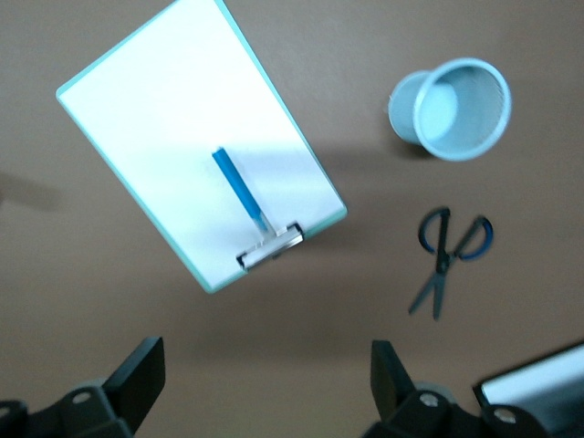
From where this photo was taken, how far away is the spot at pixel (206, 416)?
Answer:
555 millimetres
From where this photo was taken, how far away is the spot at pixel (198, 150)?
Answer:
430 millimetres
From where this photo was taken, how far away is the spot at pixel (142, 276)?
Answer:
482 millimetres
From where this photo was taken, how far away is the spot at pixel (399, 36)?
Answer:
396 millimetres
